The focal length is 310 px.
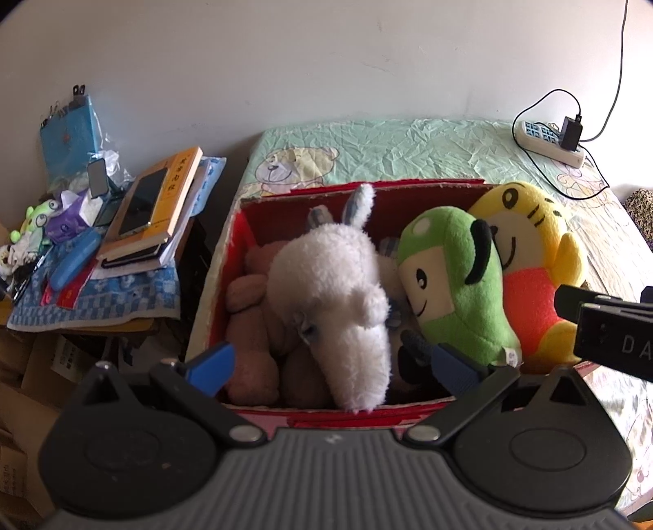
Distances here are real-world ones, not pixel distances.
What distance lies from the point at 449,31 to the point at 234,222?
22.71 inches

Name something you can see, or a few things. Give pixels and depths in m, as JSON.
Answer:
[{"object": "plush toy", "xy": [338, 294], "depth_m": 0.168}]

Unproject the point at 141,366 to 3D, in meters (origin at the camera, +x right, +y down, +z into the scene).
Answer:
(-0.582, 0.281, 0.733)

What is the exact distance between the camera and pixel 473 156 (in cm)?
50.6

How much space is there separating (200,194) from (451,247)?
491mm

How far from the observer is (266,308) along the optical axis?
0.220 meters

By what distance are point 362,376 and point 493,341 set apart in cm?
8.2

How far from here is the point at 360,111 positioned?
602 millimetres

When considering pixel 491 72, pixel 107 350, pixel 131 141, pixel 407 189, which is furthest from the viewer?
pixel 107 350

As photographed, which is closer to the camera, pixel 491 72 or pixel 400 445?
pixel 400 445

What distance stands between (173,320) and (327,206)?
0.944ft

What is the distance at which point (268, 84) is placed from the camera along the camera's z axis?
21.42 inches

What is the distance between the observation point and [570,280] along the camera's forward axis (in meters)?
0.175

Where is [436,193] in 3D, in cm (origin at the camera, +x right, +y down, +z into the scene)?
(9.1, -7.2, 26.4)

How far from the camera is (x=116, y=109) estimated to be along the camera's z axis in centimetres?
52.0

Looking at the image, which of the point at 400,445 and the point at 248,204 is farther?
the point at 248,204

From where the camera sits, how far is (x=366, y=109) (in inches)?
23.58

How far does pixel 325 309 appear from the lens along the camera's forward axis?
0.556ft
